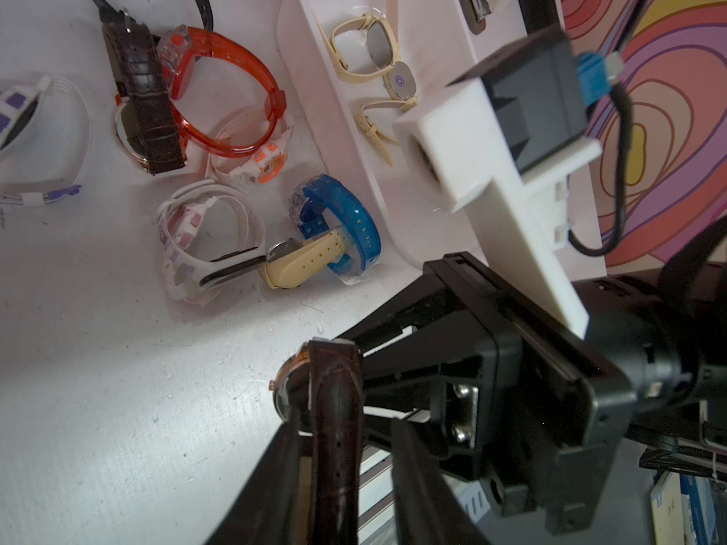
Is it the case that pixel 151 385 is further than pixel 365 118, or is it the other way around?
pixel 365 118

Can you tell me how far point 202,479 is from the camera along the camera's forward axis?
7.66 inches

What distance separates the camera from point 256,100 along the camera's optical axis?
0.23 m

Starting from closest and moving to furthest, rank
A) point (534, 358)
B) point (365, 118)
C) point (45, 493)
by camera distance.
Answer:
point (534, 358) < point (45, 493) < point (365, 118)

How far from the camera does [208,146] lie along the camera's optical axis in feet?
0.60

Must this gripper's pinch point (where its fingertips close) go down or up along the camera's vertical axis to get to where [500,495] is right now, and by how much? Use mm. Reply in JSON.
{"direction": "down", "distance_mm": 36}

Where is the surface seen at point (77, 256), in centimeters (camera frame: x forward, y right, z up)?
(16.4, -16.5, 0.9)

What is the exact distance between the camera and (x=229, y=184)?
21.3 cm

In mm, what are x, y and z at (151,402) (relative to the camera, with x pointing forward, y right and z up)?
(181, -132, -75)

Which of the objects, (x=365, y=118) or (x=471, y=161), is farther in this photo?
(x=365, y=118)

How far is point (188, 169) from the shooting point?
0.653 ft

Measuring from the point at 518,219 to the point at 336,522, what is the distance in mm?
102

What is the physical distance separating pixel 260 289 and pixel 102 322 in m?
0.10

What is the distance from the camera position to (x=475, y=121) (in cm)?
9.2

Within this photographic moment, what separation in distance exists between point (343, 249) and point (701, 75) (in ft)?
2.04

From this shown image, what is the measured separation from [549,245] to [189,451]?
0.744 ft

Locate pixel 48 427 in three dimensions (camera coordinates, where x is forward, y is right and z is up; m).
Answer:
(0.154, -0.171, -0.078)

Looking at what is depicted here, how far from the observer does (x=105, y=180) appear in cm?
17.3

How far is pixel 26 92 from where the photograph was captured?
13.6 cm

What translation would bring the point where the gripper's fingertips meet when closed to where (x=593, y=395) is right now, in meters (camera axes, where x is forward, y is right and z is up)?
(0.006, 0.078, 0.013)

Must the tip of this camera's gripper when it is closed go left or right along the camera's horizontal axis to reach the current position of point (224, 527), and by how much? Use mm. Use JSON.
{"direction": "left", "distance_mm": 20}

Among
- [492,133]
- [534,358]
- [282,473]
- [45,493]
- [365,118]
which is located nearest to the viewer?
[282,473]

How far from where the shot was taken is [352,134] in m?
0.21

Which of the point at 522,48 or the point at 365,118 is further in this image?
the point at 365,118

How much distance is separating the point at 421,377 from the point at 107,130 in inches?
8.77

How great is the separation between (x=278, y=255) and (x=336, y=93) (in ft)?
0.37

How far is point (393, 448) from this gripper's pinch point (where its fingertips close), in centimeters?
1.8
